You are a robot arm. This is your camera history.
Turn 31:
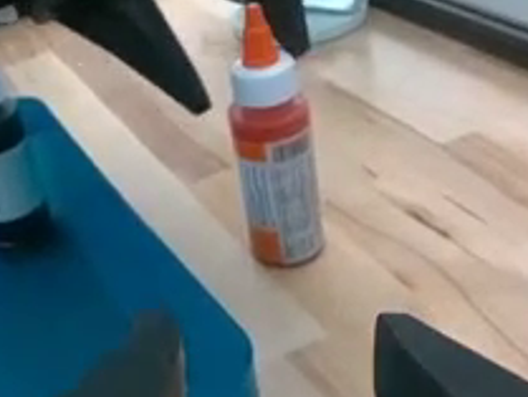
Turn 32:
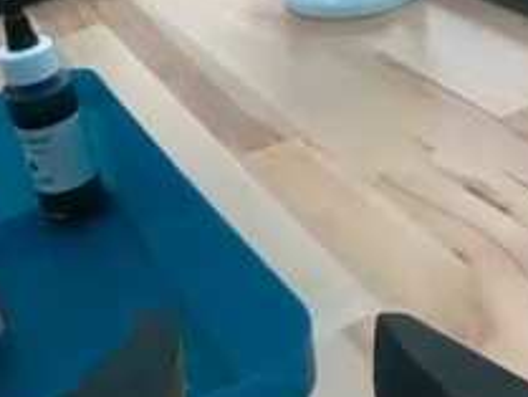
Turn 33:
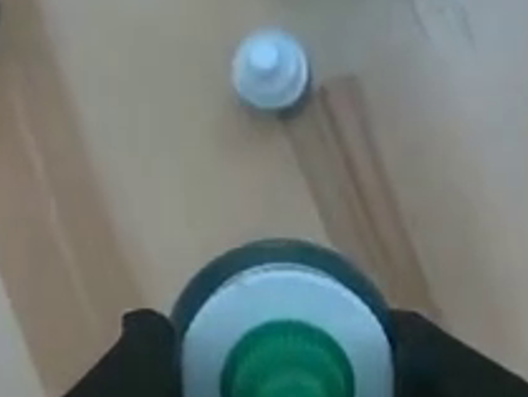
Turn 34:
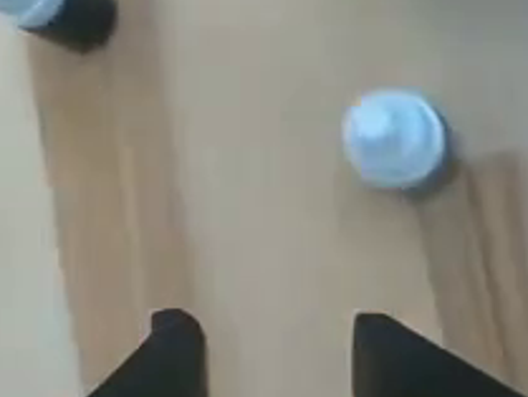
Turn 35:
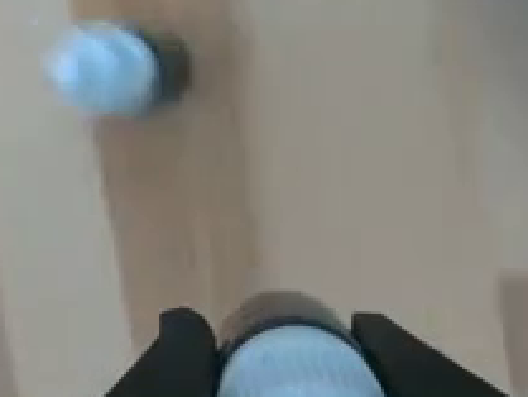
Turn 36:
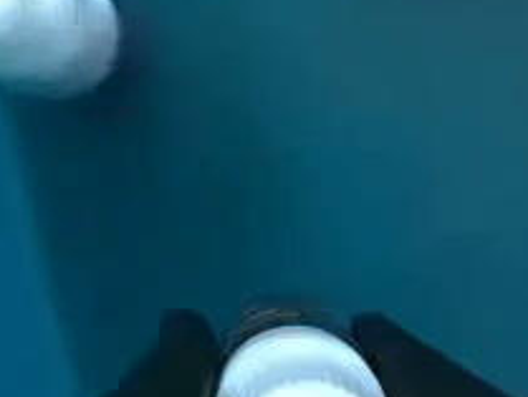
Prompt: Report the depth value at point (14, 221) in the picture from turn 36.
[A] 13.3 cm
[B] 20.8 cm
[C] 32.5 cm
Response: A

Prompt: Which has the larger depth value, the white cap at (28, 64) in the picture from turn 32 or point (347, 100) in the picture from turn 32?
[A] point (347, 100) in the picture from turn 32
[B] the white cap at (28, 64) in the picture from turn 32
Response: A

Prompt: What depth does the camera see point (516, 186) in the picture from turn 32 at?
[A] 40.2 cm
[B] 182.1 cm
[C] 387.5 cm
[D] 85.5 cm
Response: A

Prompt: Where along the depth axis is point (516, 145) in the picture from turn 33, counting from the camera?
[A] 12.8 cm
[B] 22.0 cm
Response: B

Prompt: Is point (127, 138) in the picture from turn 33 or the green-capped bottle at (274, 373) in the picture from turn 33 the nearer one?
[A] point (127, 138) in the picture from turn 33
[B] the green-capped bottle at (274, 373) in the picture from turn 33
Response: B

